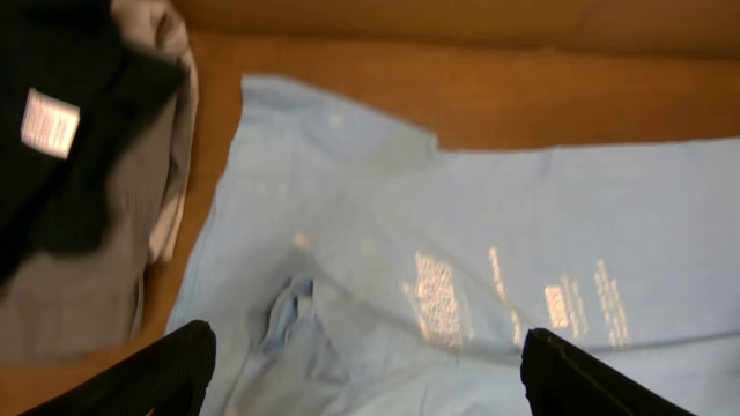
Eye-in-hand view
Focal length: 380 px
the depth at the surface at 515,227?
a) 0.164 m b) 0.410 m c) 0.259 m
b
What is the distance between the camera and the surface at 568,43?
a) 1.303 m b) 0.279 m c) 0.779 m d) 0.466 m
d
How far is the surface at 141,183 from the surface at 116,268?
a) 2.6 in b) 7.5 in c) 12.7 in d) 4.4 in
a
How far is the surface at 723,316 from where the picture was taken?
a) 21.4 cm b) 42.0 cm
b
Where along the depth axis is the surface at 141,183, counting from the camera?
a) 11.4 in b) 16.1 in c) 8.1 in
a
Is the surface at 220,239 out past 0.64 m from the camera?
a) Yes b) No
b
